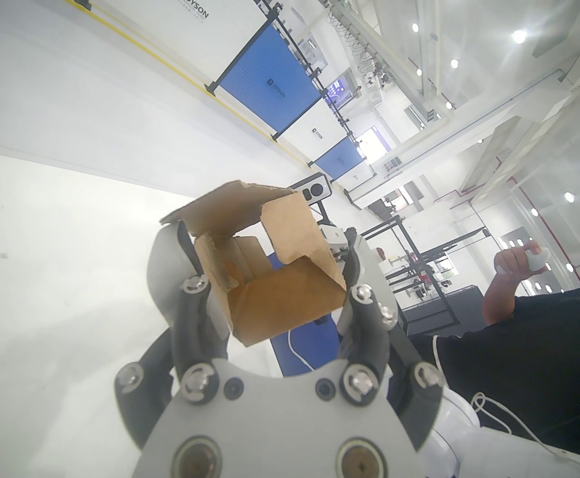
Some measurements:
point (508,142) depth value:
476.9 centimeters.
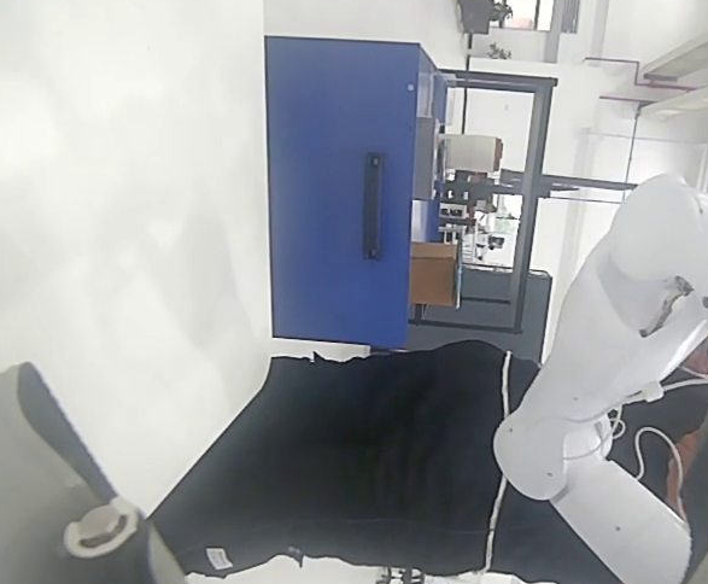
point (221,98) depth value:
55.7 centimeters.
